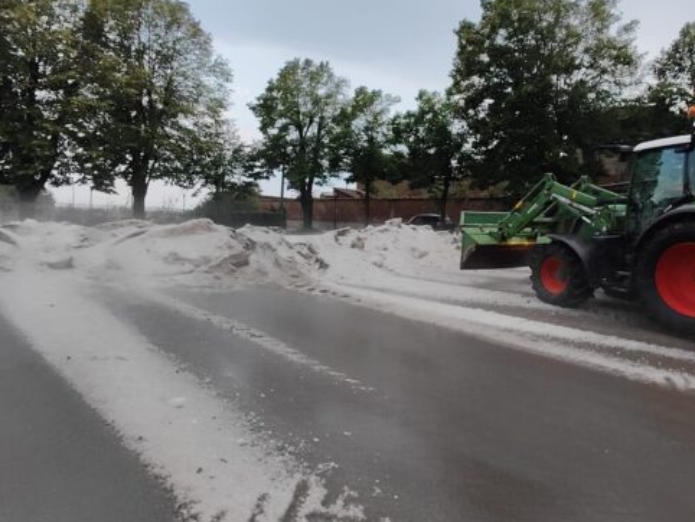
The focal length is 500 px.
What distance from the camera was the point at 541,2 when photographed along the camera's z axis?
21.4 metres

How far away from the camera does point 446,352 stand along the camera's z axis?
4538 mm

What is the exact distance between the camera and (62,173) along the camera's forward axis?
25.3 meters

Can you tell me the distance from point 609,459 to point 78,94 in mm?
27912

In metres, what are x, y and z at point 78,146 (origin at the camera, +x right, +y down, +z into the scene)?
(-12.52, -5.44, 24.78)

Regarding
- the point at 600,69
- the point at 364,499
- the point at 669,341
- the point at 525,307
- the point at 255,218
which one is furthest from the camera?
the point at 255,218

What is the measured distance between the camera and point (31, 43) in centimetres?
2385

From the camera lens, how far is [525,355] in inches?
173

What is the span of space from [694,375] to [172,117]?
27433 millimetres

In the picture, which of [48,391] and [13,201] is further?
[13,201]

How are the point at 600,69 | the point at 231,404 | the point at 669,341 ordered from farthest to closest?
the point at 600,69, the point at 669,341, the point at 231,404

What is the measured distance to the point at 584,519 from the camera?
209cm

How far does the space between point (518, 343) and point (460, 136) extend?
24.0 m

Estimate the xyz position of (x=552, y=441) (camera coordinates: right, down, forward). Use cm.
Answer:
(116, 102, 278)

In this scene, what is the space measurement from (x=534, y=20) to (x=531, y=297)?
734 inches

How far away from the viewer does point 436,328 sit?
5.48 metres

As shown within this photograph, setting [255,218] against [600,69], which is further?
[255,218]

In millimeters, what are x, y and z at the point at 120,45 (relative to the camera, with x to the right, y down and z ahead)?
(-11494, -11076, 26528)

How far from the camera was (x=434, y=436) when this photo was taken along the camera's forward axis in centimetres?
289

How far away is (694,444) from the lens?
2.69m

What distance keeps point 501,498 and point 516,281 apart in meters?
7.05

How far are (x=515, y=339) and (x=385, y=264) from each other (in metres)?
6.35

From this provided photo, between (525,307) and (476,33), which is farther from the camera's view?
(476,33)
